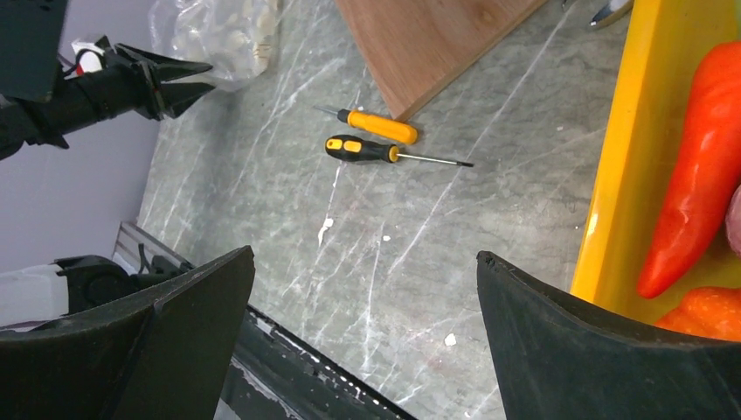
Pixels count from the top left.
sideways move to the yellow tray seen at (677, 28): right 17 cm
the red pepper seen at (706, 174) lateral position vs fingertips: right 17 cm
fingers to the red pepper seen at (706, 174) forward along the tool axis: 5 cm
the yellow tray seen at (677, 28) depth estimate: 21 cm
